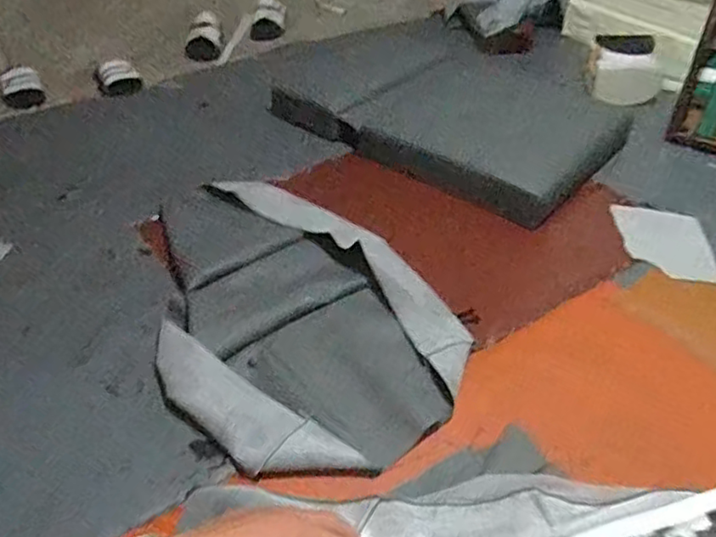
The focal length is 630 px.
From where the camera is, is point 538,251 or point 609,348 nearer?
point 609,348

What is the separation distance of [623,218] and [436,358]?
639mm

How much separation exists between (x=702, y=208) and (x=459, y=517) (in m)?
1.086

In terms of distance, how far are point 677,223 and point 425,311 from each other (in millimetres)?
664

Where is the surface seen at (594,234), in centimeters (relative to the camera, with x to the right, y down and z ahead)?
(50.4, -7.3, 134.2)

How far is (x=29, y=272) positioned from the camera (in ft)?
3.837

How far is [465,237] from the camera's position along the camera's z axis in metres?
1.321

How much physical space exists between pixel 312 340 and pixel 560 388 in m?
0.412

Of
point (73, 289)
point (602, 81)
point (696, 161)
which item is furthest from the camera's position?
point (602, 81)

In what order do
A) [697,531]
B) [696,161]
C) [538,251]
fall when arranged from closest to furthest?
1. [697,531]
2. [538,251]
3. [696,161]

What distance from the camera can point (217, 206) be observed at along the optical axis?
4.386 feet

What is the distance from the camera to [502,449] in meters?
0.912

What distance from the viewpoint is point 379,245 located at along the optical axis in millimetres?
1196

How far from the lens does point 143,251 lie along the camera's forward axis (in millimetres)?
1238

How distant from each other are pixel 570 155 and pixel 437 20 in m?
1.066

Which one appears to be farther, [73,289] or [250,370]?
[73,289]

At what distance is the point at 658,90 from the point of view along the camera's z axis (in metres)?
1.753

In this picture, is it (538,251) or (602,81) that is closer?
(538,251)

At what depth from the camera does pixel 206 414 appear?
926mm

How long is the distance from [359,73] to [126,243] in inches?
38.90

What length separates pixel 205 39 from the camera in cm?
221.7

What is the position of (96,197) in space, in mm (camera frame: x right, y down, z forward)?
(-634, -172, 1524)

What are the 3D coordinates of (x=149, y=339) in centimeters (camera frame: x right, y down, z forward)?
(-34.4, 11.7, 103.4)
